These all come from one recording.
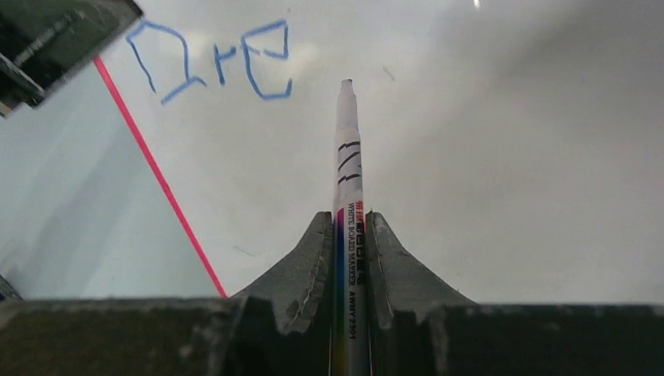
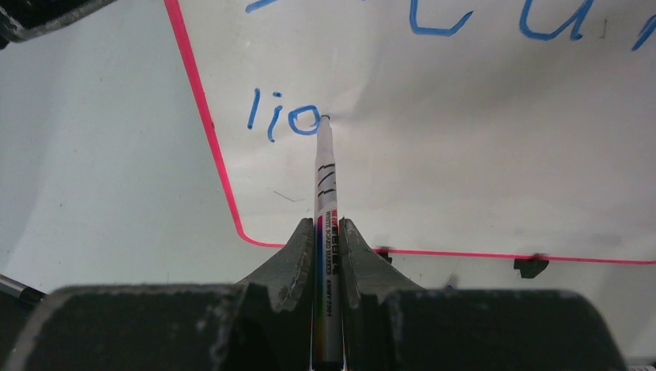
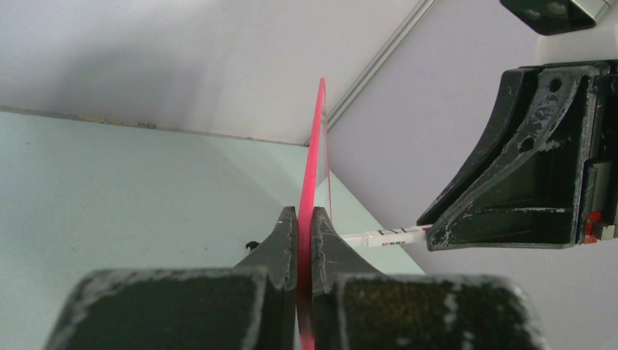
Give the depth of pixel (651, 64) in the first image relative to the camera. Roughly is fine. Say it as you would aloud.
twenty-two centimetres
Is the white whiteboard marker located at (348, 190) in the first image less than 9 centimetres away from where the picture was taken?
no
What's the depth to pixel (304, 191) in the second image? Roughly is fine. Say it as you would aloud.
twenty-five centimetres
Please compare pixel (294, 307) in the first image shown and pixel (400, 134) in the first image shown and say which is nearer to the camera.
pixel (294, 307) in the first image shown
